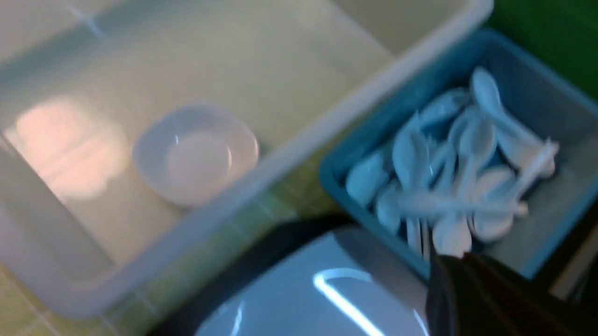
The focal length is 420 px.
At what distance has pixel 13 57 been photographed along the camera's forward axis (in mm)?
497

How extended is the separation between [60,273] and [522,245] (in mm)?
393

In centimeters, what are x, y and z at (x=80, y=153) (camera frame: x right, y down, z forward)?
(-24.9, -2.5, 46.6)

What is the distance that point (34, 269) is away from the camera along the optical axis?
28.8 cm

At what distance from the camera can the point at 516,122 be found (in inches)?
19.72

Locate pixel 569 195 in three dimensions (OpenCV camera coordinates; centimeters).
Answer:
(26.0, 2.0, 42.3)

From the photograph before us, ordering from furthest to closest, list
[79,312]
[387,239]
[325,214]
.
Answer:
[325,214], [387,239], [79,312]

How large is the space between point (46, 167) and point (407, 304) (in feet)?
1.351

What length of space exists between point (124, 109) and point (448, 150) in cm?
37.3

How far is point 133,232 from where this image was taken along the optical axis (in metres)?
0.443

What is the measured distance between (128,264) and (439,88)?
38.5 centimetres

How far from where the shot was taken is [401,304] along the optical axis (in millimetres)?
447

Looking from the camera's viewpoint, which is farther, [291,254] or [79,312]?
[291,254]

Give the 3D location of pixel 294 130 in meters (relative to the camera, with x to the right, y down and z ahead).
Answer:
(-0.015, -0.053, 0.492)

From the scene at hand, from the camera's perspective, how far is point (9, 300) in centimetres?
41.1

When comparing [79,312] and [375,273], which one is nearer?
[79,312]

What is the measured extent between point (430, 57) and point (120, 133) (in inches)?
13.51

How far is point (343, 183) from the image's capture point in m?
0.438

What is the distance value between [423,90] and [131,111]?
33.1 centimetres

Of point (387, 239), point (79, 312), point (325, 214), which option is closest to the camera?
point (79, 312)

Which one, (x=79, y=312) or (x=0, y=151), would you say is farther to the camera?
(x=0, y=151)

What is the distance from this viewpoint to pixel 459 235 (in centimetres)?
43.5

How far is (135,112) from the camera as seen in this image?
1.599 ft
